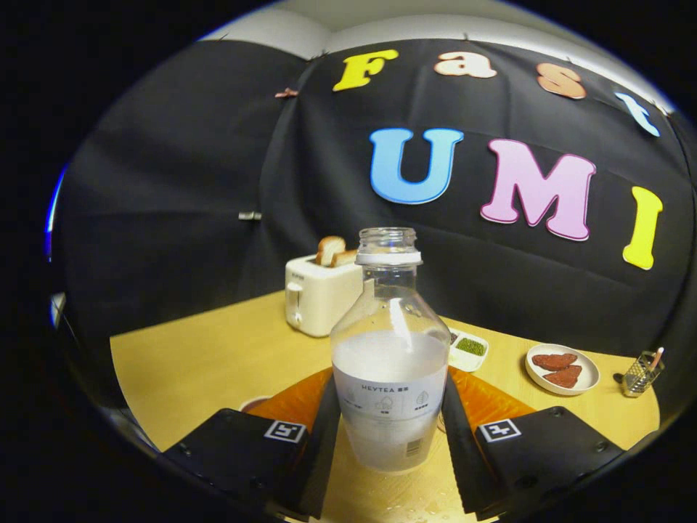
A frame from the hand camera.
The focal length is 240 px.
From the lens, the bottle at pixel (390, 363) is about 9cm away.
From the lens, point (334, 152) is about 88cm away.
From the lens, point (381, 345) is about 10cm away.
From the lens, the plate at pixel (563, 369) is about 28cm away.
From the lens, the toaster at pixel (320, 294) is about 47cm away.
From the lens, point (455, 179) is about 63cm away.
